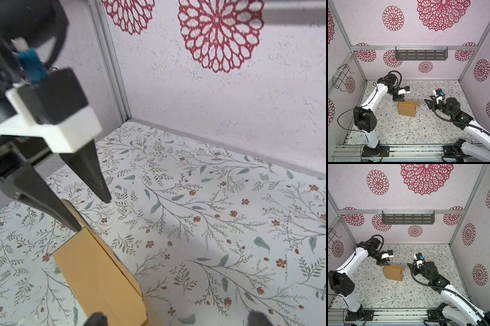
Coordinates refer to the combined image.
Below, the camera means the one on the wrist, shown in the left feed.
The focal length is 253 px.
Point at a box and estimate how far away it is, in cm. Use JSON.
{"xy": [100, 275], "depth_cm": 27.5}
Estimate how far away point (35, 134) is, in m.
0.184
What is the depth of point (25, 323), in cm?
41.1
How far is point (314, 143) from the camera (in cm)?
57.1
